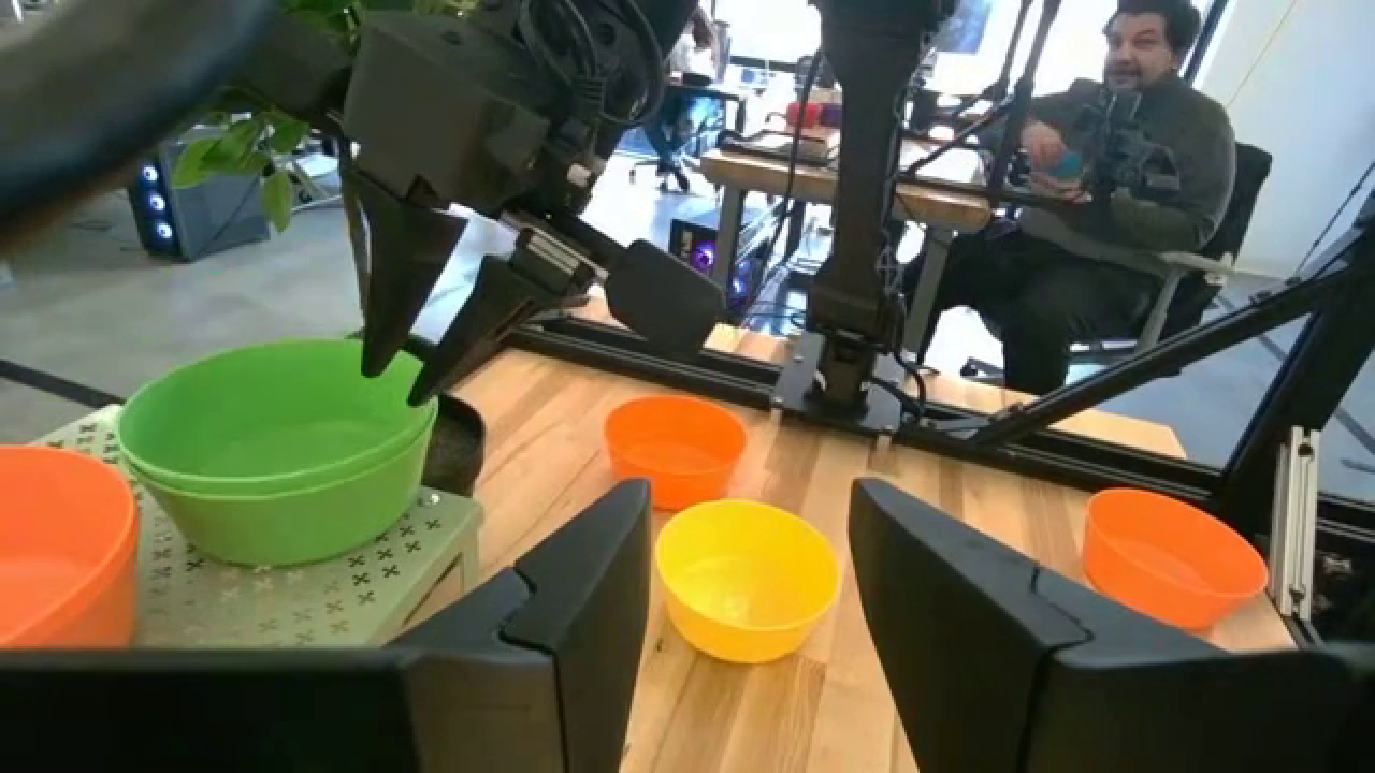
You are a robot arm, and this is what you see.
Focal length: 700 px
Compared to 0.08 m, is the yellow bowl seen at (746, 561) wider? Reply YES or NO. YES
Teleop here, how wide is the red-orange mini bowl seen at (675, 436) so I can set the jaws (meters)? 0.110 m
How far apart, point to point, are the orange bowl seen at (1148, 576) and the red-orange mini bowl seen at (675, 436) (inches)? 14.8 in
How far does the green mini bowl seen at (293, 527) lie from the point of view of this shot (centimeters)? About 25.9 cm from the camera.
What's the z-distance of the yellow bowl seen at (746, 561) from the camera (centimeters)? The depth is 49.9 cm.
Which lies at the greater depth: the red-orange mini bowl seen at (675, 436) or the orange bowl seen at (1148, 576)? The more distant is the red-orange mini bowl.
